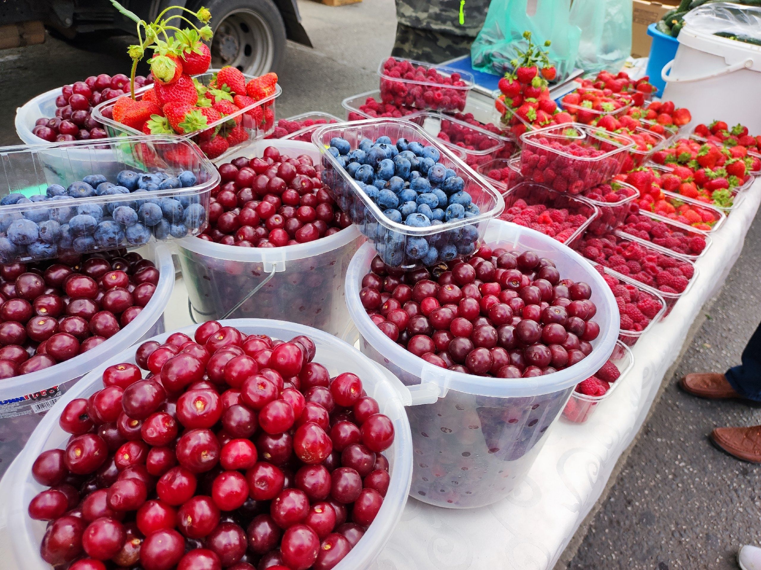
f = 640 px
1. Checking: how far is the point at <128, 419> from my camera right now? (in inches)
16
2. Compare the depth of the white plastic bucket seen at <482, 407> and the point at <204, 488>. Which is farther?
white plastic bucket seen at <482, 407>
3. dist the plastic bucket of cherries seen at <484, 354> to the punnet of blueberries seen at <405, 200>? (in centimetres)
16
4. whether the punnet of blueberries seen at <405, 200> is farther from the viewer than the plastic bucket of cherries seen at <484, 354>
yes
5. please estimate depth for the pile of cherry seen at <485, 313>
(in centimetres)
55
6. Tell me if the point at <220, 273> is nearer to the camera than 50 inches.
yes
